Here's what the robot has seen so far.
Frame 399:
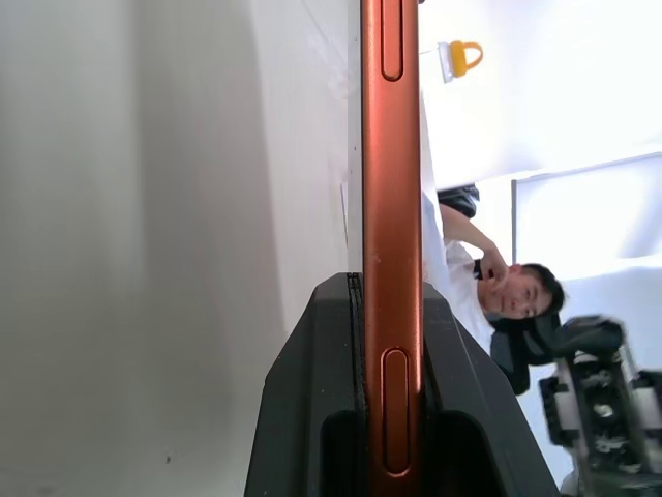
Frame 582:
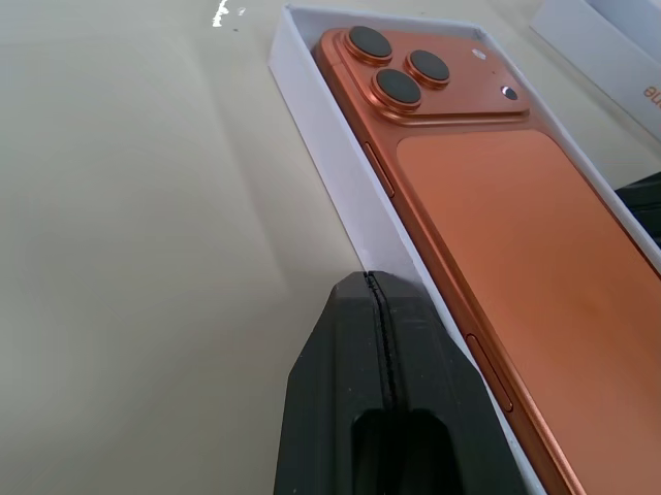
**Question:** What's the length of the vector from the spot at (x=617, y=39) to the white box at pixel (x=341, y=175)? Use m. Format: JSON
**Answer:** {"estimate_m": 0.214}

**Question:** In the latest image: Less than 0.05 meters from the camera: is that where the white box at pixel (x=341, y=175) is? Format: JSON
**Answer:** {"estimate": false}

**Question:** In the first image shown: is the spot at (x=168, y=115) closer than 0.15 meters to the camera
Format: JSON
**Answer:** {"estimate": true}

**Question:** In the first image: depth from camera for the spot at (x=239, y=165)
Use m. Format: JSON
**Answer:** {"estimate_m": 0.146}

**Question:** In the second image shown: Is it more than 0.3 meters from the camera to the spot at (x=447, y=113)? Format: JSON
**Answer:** {"estimate": false}

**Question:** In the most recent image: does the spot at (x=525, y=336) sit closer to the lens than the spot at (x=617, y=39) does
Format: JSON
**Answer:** {"estimate": true}

